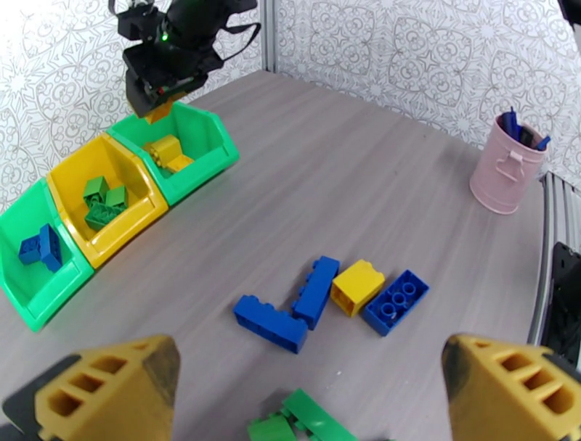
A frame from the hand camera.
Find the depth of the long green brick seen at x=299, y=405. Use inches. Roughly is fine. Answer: The depth is 7 in.
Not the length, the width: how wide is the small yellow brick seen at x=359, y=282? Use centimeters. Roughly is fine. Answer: Maybe 5 cm.
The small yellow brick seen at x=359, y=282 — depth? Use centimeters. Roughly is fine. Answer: Roughly 27 cm from the viewpoint.
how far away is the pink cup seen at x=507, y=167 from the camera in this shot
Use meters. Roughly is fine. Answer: About 0.32 m from the camera.
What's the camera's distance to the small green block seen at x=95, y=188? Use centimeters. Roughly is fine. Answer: The small green block seen at x=95, y=188 sits about 34 cm away.
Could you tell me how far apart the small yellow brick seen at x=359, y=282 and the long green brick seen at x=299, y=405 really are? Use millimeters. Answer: It comes to 124 mm.
